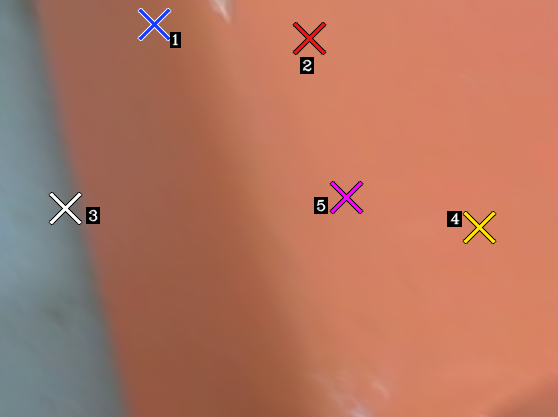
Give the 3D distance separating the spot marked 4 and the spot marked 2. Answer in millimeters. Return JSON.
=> {"estimate_mm": 33}
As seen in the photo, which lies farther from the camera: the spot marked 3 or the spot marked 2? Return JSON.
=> {"estimate": "spot marked 3"}
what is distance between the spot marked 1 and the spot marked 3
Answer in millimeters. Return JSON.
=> {"estimate_mm": 57}
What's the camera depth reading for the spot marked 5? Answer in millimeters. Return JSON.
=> {"estimate_mm": 101}
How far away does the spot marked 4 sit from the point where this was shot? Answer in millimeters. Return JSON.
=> {"estimate_mm": 107}
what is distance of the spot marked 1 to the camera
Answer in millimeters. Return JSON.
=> {"estimate_mm": 117}
